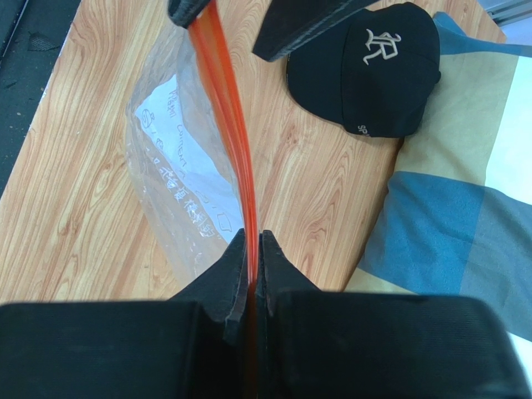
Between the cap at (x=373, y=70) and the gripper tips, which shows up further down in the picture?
The gripper tips.

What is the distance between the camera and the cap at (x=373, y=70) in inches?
Around 17.4 inches.

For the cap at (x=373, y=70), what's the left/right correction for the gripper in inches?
Right 5.9 inches.

